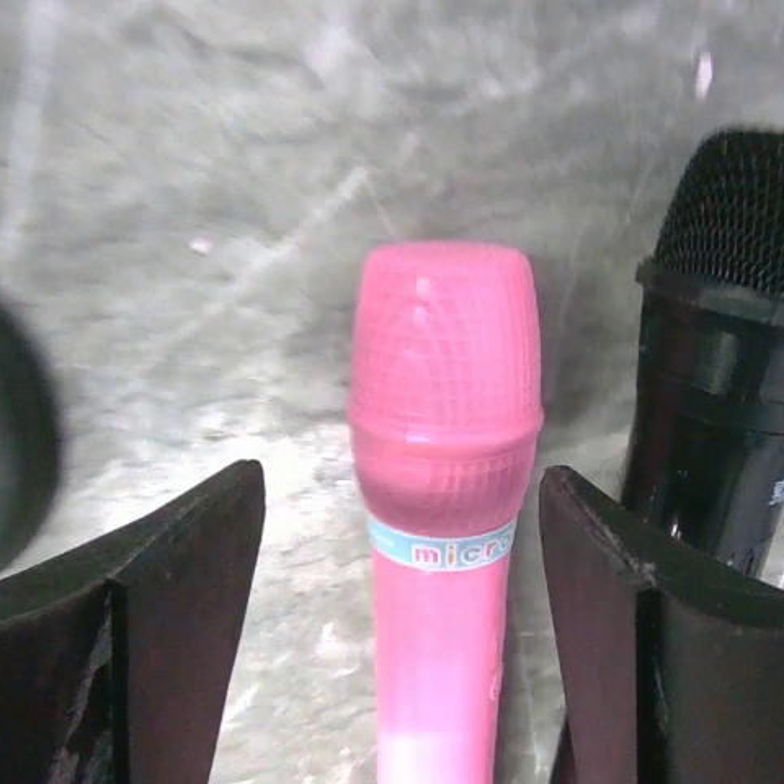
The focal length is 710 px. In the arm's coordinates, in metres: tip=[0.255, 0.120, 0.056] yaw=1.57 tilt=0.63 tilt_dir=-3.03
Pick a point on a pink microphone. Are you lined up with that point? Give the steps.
Pink microphone: pixel (443, 409)
Where the gripper would land, going straight down: (402, 477)
Error right in the image ≈ 0.009 m
Error up in the image ≈ 0.016 m
Image right, in the arm's axes = (cos(yaw), sin(yaw)) = (cos(1.57), sin(1.57)) = (0.001, 1.000)
Image up, in the arm's axes = (-sin(yaw), cos(yaw)) = (-1.000, 0.001)
Move = error right × image right + error up × image up = 0.009 × (0.001, 1.000) + 0.016 × (-1.000, 0.001) = (-0.016, 0.009) m
New position = tip + move = (0.255, 0.120) + (-0.016, 0.009) = (0.239, 0.129) m
Length of the move = √((-0.016)² + 0.009²) = 0.018 m
Lined up (within 0.02 m)? 0.018 < 0.02, so yes
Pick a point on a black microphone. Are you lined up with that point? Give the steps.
Black microphone: pixel (763, 311)
Where the gripper would land, going straight down: (402, 477)
Error right in the image ≈ 0.069 m
Error up in the image ≈ 0.037 m
Image right, in the arm's axes = (cos(yaw), sin(yaw)) = (cos(1.57), sin(1.57)) = (0.001, 1.000)
Image up, in the arm's axes = (-sin(yaw), cos(yaw)) = (-1.000, 0.001)
Move = error right × image right + error up × image up = 0.069 × (0.001, 1.000) + 0.037 × (-1.000, 0.001) = (-0.037, 0.069) m
New position = tip + move = (0.255, 0.120) + (-0.037, 0.069) = (0.218, 0.189) m
Length of the move = √((-0.037)² + 0.069²) = 0.078 m
Lined up (within 0.02 m)? 0.078 ≥ 0.02, so no
